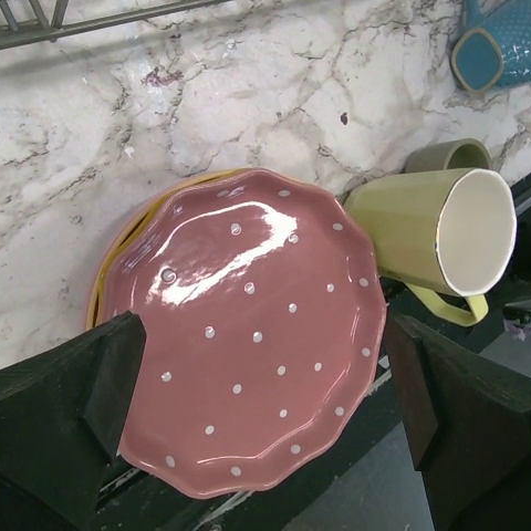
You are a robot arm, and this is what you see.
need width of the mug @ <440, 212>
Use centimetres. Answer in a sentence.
Width-wise, the mug @ <440, 212> comes in at 9.4cm.

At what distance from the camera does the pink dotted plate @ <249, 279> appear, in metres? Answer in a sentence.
From where the picture was taken, the pink dotted plate @ <249, 279> is about 0.267m away.

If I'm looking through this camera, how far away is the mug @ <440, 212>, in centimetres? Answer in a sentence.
The distance between the lens and the mug @ <440, 212> is 25.4cm.

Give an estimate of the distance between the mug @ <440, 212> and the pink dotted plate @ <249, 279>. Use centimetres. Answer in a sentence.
Between the mug @ <440, 212> and the pink dotted plate @ <249, 279>, the distance is 12.1cm.

